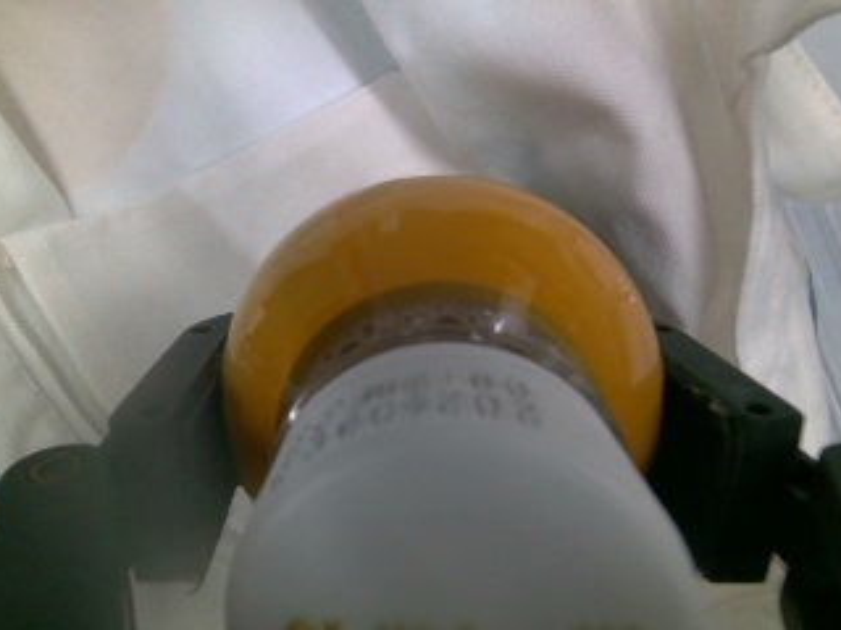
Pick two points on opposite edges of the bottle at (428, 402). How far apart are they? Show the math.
Real size ≈ 6.2 cm
Endpoints: (227, 402), (658, 402)
Size in the image = 658 − 227 = 431 px
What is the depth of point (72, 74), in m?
0.19
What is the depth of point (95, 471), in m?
0.07
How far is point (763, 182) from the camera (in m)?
0.11
